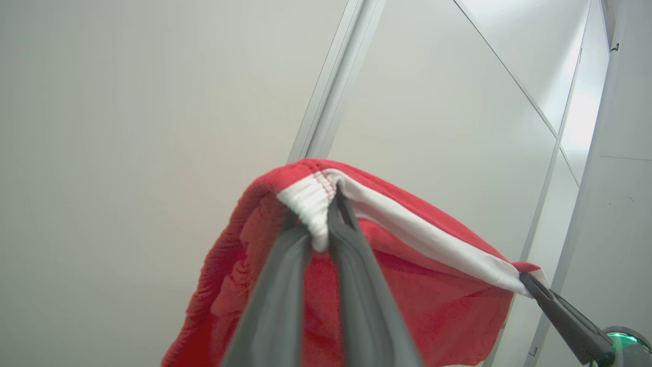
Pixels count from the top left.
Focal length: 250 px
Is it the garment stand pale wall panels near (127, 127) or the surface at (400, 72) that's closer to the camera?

The garment stand pale wall panels near (127, 127).

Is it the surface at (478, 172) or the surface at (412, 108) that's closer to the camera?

The surface at (412, 108).

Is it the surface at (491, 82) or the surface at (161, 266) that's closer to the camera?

The surface at (161, 266).

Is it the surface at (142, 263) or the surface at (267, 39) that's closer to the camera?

The surface at (142, 263).

